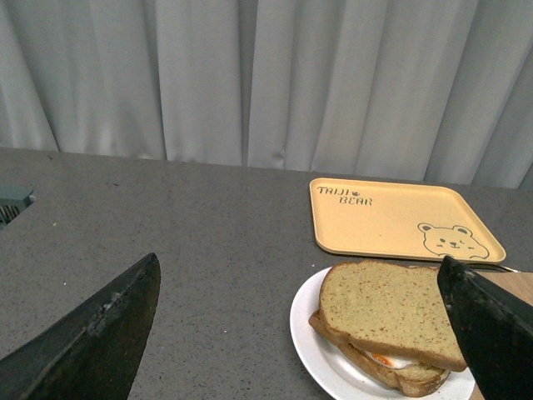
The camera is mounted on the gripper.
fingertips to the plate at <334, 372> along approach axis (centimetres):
13
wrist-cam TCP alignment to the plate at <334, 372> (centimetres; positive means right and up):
[6, -25]
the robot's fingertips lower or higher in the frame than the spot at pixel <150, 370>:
higher
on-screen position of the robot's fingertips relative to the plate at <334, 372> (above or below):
above
